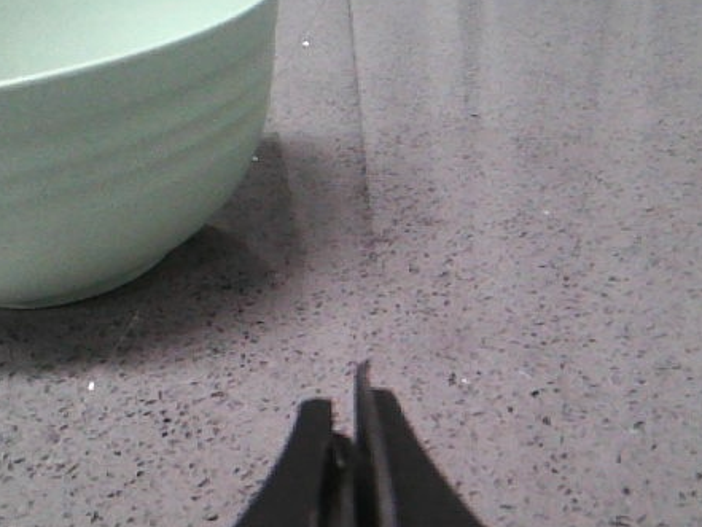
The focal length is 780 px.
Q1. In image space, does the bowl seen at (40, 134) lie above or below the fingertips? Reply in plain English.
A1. In the photo, the bowl seen at (40, 134) is above the fingertips.

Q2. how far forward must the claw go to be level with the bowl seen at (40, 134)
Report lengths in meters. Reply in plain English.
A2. 0.104 m forward.

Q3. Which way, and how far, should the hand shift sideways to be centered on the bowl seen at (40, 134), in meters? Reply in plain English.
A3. 0.081 m left, roughly.

